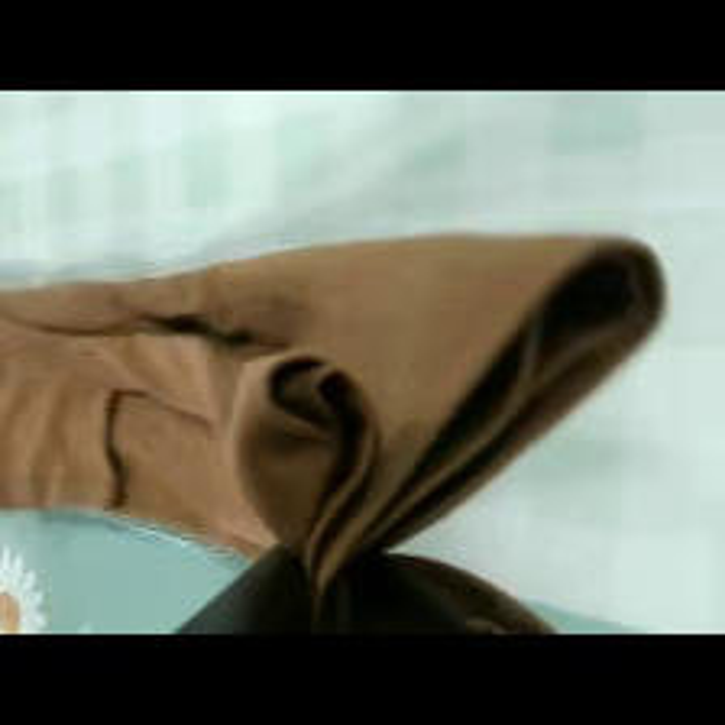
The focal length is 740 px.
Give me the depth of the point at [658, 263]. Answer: 0.30 m.
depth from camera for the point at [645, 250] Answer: 0.30 m.
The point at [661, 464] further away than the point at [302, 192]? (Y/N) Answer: N.
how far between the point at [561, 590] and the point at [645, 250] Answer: 0.16 m.
